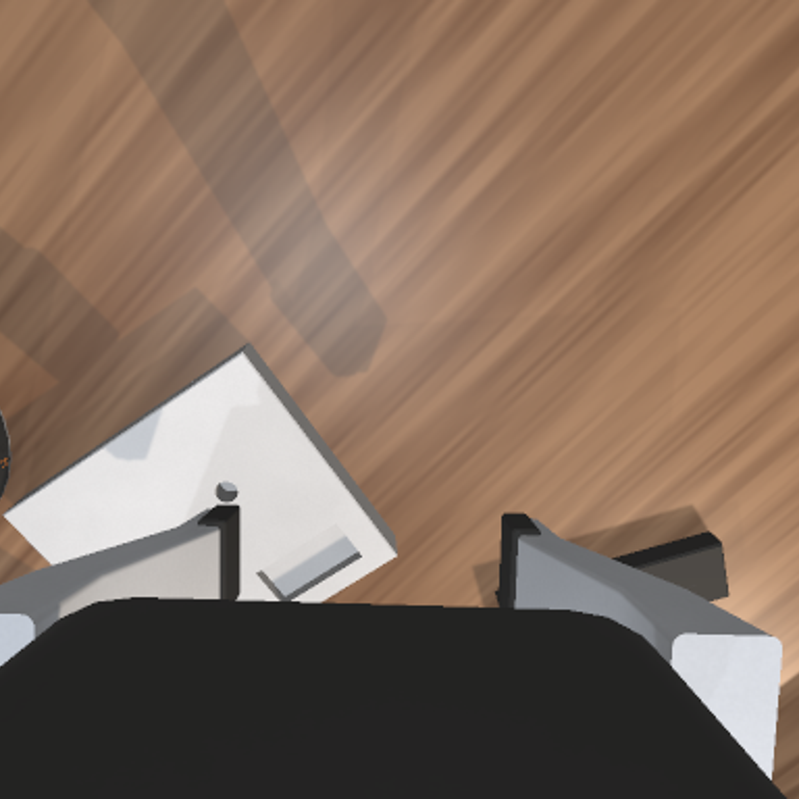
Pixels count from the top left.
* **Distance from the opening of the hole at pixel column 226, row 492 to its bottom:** 8 mm
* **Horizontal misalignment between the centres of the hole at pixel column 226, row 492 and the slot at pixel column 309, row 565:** 35 mm
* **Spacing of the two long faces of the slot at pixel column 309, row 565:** 14 mm
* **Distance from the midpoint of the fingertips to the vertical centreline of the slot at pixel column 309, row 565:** 26 mm
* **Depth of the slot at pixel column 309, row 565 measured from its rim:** 5 mm
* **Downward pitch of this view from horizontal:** 72°
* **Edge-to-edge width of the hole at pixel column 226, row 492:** 7 mm
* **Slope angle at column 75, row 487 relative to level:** 0°
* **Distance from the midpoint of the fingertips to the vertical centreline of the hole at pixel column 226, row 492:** 43 mm
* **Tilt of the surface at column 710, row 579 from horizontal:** 0°
